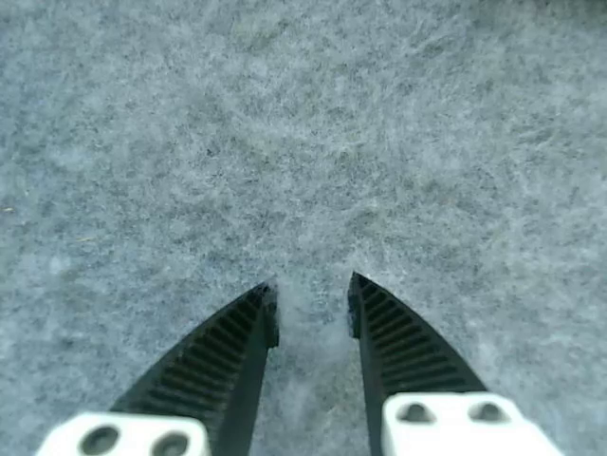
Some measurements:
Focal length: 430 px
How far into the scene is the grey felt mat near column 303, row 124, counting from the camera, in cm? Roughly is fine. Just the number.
13
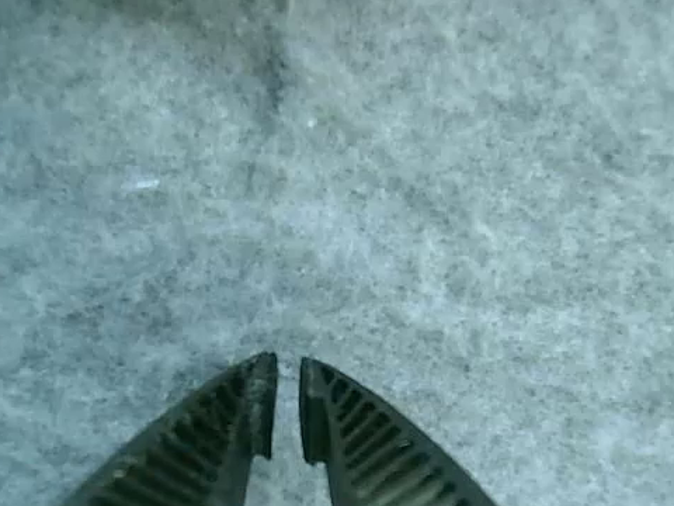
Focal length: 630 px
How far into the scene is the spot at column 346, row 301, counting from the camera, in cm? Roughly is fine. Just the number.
14
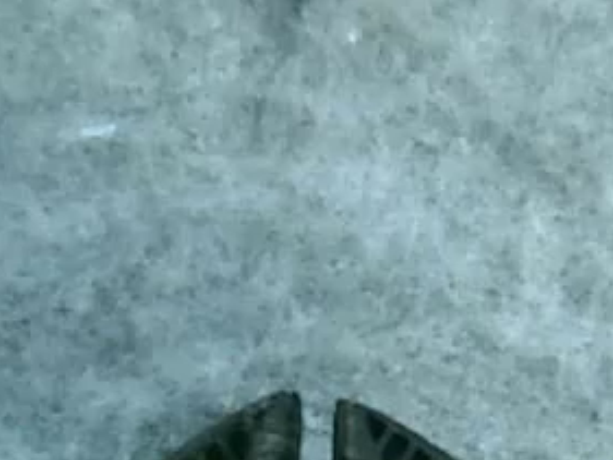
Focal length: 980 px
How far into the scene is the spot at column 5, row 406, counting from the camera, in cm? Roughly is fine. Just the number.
13
